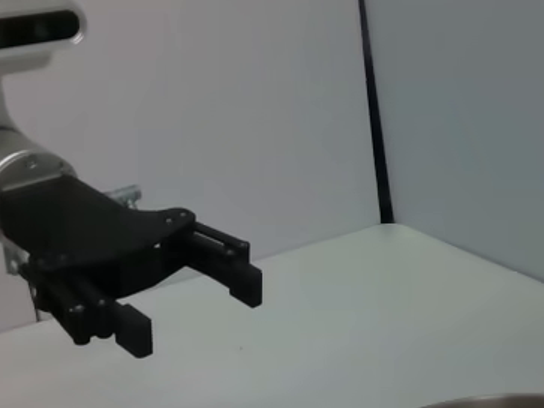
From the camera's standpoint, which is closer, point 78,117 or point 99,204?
point 99,204

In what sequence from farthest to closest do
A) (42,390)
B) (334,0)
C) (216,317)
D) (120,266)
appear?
(334,0), (216,317), (42,390), (120,266)

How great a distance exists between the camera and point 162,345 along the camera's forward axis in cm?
83.0

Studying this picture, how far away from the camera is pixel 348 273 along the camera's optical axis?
93.4 centimetres

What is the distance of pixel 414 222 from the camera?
1.034 metres

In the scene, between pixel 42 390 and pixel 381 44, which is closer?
pixel 42 390

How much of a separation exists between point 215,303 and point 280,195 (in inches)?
6.43

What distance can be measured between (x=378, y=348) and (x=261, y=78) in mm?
345

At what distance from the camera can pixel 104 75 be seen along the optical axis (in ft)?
2.965

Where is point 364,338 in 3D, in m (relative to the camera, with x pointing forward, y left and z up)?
(0.781, -0.080, -0.117)

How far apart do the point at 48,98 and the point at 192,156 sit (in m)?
0.153

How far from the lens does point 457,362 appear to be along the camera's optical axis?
71.3 cm

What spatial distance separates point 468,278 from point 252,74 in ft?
1.016

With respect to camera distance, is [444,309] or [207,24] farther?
[207,24]

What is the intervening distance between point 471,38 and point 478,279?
230 millimetres

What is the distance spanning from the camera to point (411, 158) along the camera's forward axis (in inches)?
39.25

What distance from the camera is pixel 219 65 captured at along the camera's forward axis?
94.8 centimetres

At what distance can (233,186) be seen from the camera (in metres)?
0.984

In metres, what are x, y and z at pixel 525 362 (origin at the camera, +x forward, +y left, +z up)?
(0.696, -0.199, -0.124)

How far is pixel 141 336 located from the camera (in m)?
0.449

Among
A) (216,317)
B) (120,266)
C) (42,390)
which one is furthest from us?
(216,317)

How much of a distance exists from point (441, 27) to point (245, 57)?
207 millimetres

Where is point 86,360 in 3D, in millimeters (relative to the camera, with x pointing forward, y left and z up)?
(821, 164, -139)
